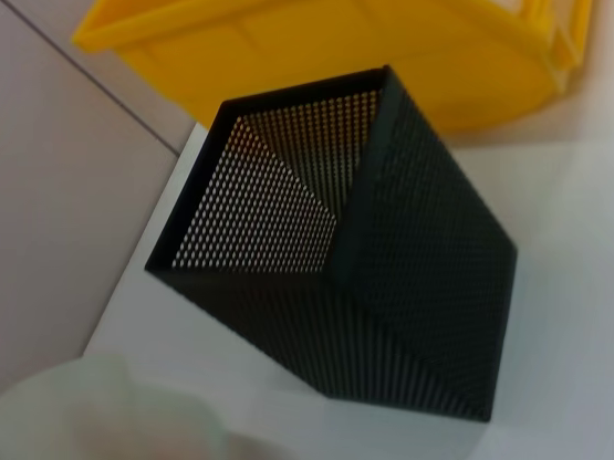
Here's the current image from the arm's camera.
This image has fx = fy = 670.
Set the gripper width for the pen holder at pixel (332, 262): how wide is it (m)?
0.130 m
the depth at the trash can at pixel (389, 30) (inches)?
10.4 in
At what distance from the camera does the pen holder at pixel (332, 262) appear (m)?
0.169 m
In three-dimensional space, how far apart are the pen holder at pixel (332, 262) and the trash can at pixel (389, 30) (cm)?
12.9 cm
